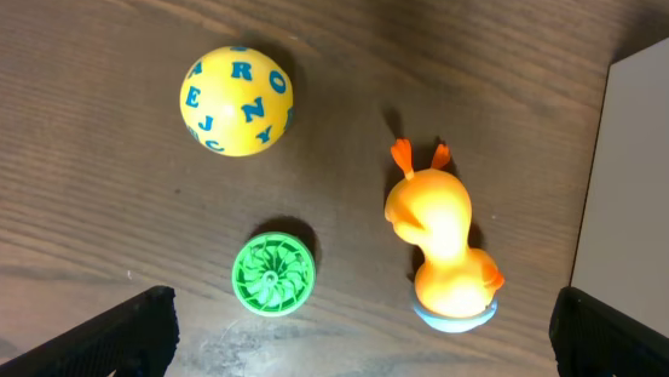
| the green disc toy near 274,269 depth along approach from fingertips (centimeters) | 12.0 |
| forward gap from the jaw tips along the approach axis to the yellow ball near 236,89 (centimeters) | 13.8 |
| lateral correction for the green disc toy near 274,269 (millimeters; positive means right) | -52 |
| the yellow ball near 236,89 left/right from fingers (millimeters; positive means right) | -65 |
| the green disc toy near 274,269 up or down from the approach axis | down |
